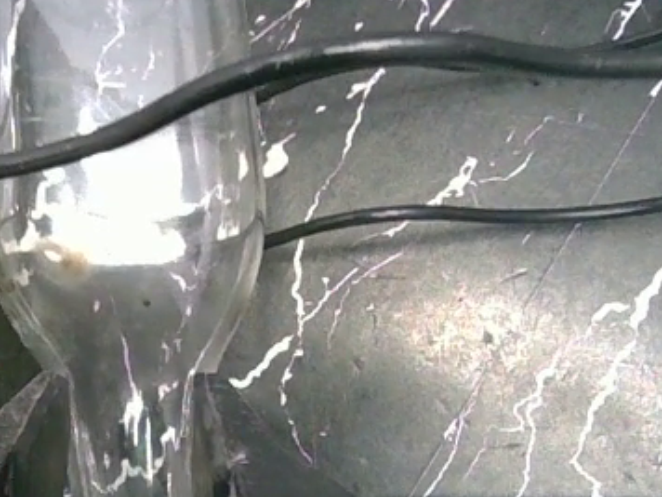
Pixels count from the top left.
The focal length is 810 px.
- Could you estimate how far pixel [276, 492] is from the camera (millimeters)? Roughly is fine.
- The camera is 88 millimetres from pixel [276, 492].
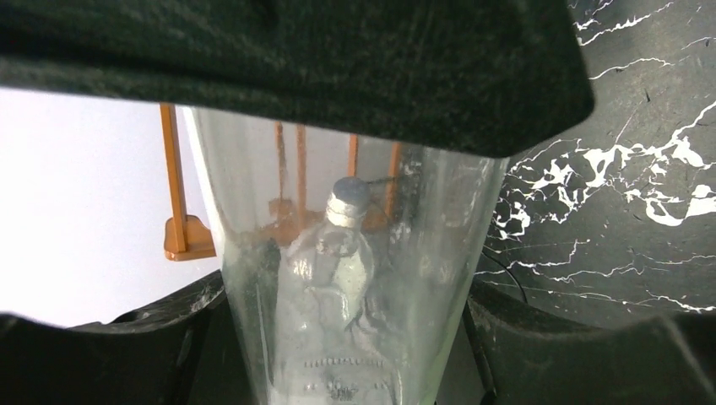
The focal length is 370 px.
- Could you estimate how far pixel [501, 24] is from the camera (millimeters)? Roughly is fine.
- The camera is 36 millimetres from pixel [501, 24].
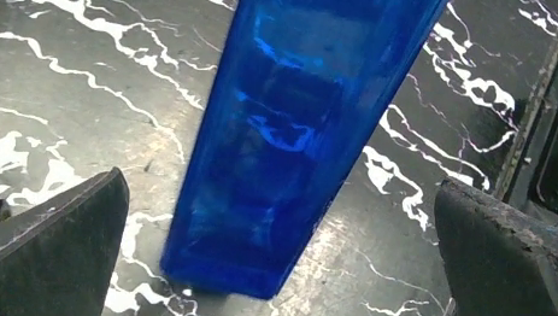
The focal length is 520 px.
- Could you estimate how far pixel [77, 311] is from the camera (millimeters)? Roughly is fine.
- The camera is 121 millimetres from pixel [77, 311].
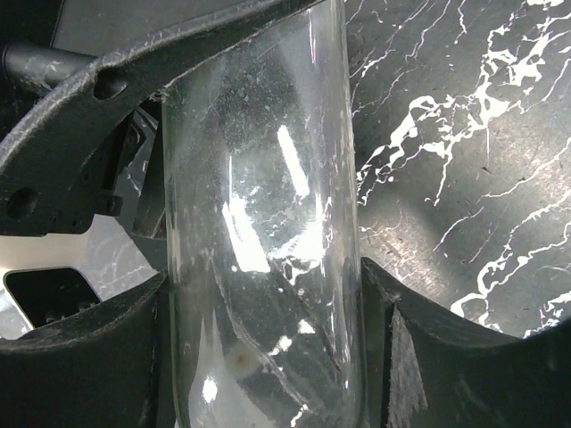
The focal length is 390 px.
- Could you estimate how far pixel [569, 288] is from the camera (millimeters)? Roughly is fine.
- The camera is 287 millimetres from pixel [569, 288].
